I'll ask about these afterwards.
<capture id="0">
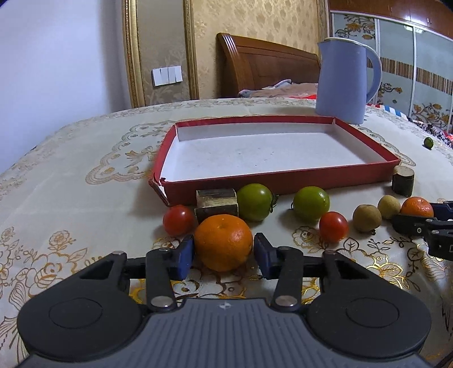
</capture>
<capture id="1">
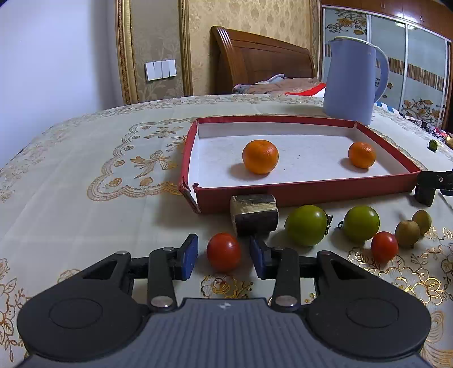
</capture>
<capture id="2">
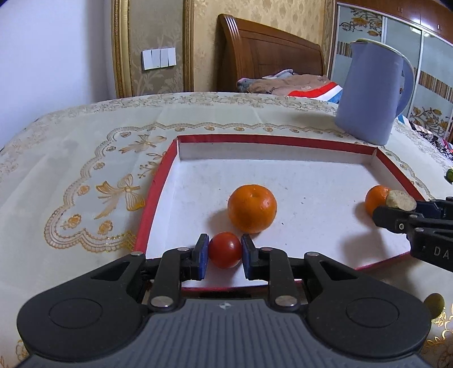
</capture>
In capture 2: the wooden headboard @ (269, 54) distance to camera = 126.0 cm
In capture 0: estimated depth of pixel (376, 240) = 15.7 cm
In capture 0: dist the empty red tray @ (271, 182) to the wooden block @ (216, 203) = 6.8 cm
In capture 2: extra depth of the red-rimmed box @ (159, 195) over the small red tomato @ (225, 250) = 5.6 cm
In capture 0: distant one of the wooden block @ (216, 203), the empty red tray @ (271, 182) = the empty red tray
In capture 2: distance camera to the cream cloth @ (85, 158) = 27.9 cm
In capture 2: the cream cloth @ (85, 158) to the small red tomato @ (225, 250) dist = 27.6 cm
